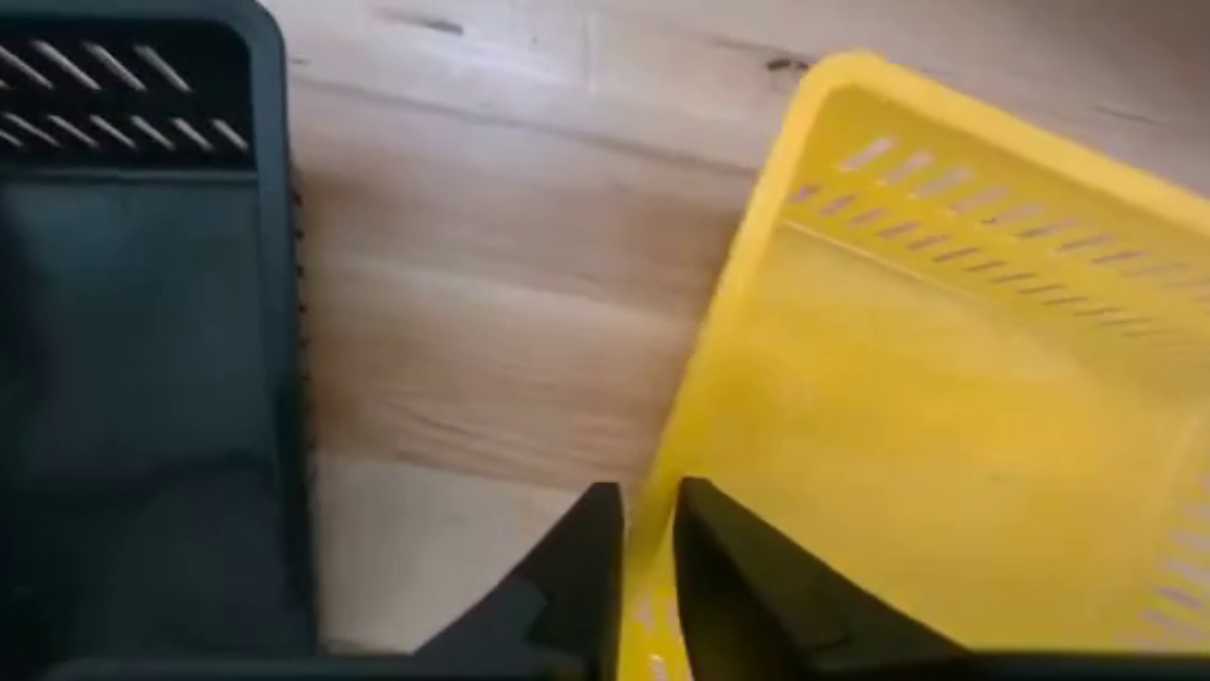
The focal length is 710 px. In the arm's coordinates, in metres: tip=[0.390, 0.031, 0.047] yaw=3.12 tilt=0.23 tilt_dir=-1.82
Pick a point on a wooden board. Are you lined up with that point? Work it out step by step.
Wooden board: pixel (536, 127)
Spot straight below the gripper: (611, 439)
Offset right in the image ≈ -0.017 m
Offset up in the image ≈ 0.068 m
Image right, in the arm's axes = (cos(yaw), sin(yaw)) = (cos(3.12), sin(3.12)) = (-1.000, 0.022)
Image up, in the arm's axes = (-sin(yaw), cos(yaw)) = (-0.022, -1.000)
Move = offset right × image right + offset up × image up = -0.017 × (-1.000, 0.022) + 0.068 × (-0.022, -1.000) = (0.016, -0.068) m
Goal = tip + move = (0.390, 0.031) + (0.016, -0.068) = (0.406, -0.037) m
Length of the move = √(0.016² + (-0.068)²) = 0.070 m
Lined up (within 0.02 m)? 0.070 ≥ 0.02, so no
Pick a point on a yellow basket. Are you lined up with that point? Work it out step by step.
Yellow basket: pixel (973, 400)
Spot straight below the gripper: (611, 439)
Offset right in the image ≈ 0.081 m
Offset up in the image ≈ 0.010 m
Image right, in the arm's axes = (cos(yaw), sin(yaw)) = (cos(3.12), sin(3.12)) = (-1.000, 0.022)
Image up, in the arm's axes = (-sin(yaw), cos(yaw)) = (-0.022, -1.000)
Move = offset right × image right + offset up × image up = 0.081 × (-1.000, 0.022) + 0.010 × (-0.022, -1.000) = (-0.081, -0.008) m
Goal = tip + move = (0.390, 0.031) + (-0.081, -0.008) = (0.309, 0.023) m
Length of the move = √((-0.081)² + (-0.008)²) = 0.081 m
Lined up (within 0.02 m)? 0.081 ≥ 0.02, so no
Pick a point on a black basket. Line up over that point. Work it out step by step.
Black basket: pixel (95, 527)
Spot straight below the gripper: (611, 439)
Offset right in the image ≈ -0.114 m
Offset up in the image ≈ -0.017 m
Image right, in the arm's axes = (cos(yaw), sin(yaw)) = (cos(3.12), sin(3.12)) = (-1.000, 0.022)
Image up, in the arm's axes = (-sin(yaw), cos(yaw)) = (-0.022, -1.000)
Move = offset right × image right + offset up × image up = -0.114 × (-1.000, 0.022) + (-0.017) × (-0.022, -1.000) = (0.114, 0.014) m
Goal = tip + move = (0.390, 0.031) + (0.114, 0.014) = (0.504, 0.045) m
Length of the move = √(0.114² + 0.014²) = 0.115 m
Lined up before moving (within 0.02 m)? 0.115 ≥ 0.02, so no
